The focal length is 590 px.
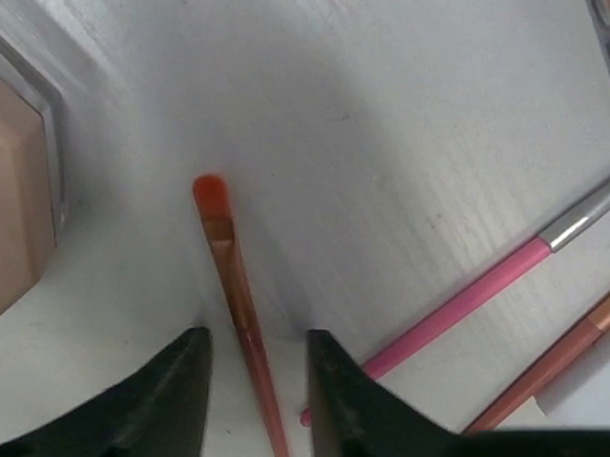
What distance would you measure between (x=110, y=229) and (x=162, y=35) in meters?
0.043

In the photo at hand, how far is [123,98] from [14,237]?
35 millimetres

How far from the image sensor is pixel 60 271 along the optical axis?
0.129 m

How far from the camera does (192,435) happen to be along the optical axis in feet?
0.381

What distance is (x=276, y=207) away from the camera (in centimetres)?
13.0

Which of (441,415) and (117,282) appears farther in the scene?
(441,415)

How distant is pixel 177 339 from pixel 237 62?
0.061 meters

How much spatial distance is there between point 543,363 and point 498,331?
0.061 feet

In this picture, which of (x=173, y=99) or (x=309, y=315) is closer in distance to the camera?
(x=173, y=99)

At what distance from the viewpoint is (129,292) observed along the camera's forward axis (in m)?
0.134

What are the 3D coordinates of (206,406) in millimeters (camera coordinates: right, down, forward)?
(-24, 44, 139)

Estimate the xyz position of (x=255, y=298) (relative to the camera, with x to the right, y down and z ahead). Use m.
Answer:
(-0.012, 0.017, 0.141)

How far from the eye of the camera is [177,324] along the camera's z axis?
0.461 feet

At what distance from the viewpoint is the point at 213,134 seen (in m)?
0.120

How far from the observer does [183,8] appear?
0.354ft

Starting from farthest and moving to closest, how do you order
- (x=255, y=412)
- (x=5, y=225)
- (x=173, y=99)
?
(x=255, y=412)
(x=173, y=99)
(x=5, y=225)

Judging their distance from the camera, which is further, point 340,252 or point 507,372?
point 507,372

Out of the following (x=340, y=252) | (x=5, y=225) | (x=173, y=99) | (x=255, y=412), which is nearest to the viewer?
(x=5, y=225)

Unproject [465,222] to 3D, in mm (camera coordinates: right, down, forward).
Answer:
(37, -1, 139)

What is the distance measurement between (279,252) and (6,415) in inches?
3.34

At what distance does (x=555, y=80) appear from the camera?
0.410 feet

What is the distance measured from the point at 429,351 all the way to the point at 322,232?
0.049 meters

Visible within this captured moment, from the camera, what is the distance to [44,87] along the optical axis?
11.0cm
